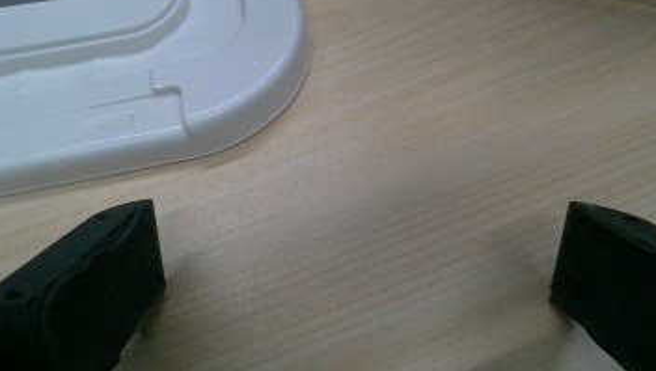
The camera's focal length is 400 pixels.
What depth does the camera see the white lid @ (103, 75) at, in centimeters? 11.8 centimeters
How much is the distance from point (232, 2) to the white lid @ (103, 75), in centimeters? 4.5 centimeters
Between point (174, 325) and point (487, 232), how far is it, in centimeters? 8.2 centimeters
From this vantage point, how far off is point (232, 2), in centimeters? 12.9 centimeters
